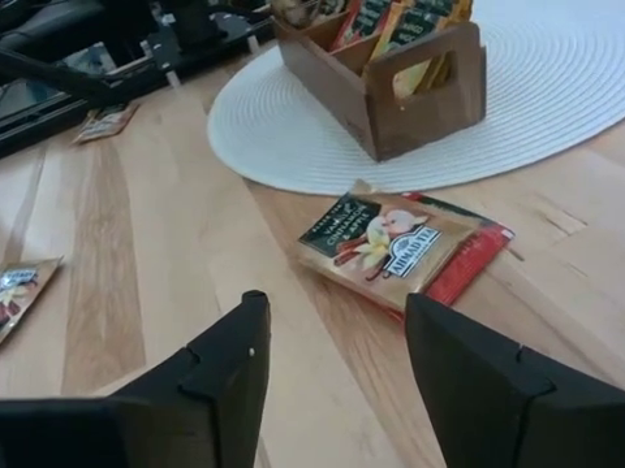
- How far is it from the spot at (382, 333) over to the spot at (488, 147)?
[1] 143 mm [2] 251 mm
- [1]
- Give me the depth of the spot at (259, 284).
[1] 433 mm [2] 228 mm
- [2]
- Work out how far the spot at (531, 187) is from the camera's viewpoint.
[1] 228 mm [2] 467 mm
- [1]
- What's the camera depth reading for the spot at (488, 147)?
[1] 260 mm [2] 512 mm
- [1]
